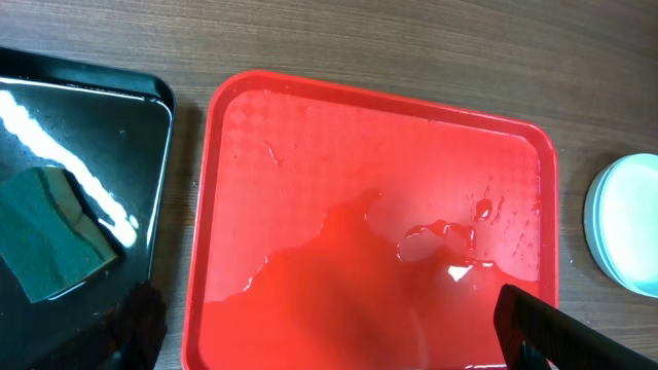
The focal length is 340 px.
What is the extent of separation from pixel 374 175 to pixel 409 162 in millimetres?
44

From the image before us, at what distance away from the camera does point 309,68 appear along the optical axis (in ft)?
1.130

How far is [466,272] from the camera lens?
371 mm

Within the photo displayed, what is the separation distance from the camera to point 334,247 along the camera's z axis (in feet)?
1.090

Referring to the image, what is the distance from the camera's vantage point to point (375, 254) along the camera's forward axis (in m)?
0.344

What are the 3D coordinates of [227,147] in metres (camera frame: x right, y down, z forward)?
(-0.096, -0.036, 0.312)

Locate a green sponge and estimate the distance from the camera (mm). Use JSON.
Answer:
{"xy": [46, 231], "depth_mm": 245}

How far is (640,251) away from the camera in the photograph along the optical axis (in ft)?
1.447

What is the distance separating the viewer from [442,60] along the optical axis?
0.390 m

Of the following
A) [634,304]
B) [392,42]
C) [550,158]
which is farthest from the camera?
[634,304]

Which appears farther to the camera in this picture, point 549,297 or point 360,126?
point 549,297

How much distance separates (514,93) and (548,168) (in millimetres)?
102

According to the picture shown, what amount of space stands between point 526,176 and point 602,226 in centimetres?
12.1

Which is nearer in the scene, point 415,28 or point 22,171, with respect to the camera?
point 22,171

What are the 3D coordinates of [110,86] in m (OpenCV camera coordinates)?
(-0.191, -0.086, 0.287)

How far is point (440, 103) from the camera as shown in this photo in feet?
1.257

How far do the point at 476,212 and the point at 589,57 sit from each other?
0.965 feet

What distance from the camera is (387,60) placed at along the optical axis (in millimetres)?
370
